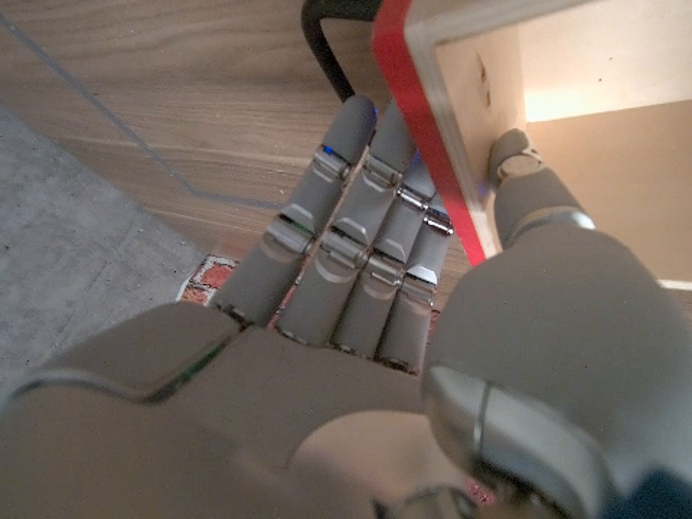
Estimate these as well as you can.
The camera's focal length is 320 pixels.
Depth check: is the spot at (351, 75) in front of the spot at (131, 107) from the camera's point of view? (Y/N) Y
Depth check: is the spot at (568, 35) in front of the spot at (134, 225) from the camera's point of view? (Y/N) Y
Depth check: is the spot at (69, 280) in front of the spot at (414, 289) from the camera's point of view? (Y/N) N
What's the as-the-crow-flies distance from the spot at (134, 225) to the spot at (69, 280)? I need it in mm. That's roughly 132 mm.
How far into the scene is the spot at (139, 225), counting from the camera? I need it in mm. The camera is 691 mm from the spot at (139, 225).
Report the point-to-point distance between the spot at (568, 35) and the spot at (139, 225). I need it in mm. Roughly 748 mm in a straight line.
